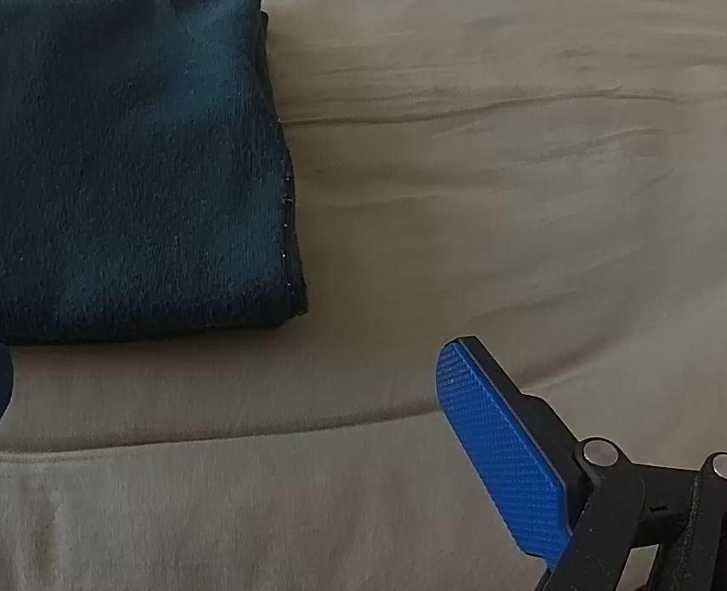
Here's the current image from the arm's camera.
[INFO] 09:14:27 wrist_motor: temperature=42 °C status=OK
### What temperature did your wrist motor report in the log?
The wrist motor reported 42 °C.

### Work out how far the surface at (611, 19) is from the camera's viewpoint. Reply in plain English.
Somewhere near 502 mm.

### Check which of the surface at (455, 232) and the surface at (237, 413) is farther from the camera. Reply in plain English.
The surface at (455, 232), I'd say.

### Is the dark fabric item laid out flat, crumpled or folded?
Neatly folded

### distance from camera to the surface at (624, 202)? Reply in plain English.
Roughly 342 mm from the viewpoint.

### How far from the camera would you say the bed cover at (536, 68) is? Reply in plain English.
Its depth is about 408 mm.

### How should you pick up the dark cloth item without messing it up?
Grip all of its layers together at an edge and lift slowly so that it keeps its shape.

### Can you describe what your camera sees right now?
A dark teal fabric item lies at the upper left on a wrinkled beige sheet or cover. A black gripper finger with a textured blue pad reaches in from the lower right, and a bit of another blue part shows at the left edge. The rest of the view is just the beige cloth.

